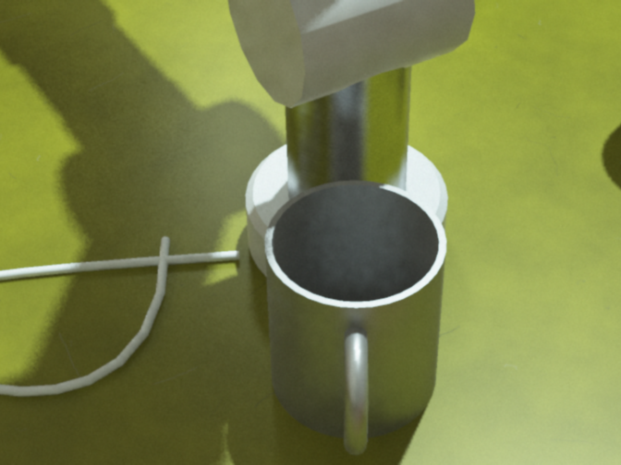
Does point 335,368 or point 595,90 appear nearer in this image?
point 335,368

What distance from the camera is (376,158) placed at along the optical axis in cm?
66.7

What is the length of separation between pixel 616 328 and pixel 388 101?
16.5cm

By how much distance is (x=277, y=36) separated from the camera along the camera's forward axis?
24.01 inches

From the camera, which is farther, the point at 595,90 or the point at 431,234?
the point at 595,90

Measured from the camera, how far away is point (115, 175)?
781 millimetres

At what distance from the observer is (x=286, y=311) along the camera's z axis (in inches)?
23.92

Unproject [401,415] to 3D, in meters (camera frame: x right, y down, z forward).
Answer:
(0.042, 0.085, 0.645)

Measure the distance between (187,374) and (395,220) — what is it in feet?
0.42

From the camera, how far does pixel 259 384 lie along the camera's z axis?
67.1 centimetres

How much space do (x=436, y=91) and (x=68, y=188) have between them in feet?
0.74

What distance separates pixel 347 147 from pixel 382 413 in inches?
4.94

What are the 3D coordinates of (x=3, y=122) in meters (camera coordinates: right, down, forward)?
(-0.180, -0.065, 0.816)

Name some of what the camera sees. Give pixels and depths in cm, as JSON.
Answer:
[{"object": "mug", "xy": [324, 335], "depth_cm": 60.1}]

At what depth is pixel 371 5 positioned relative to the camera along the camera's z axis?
0.60m

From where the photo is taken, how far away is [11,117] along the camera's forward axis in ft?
2.69

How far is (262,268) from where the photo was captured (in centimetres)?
71.7
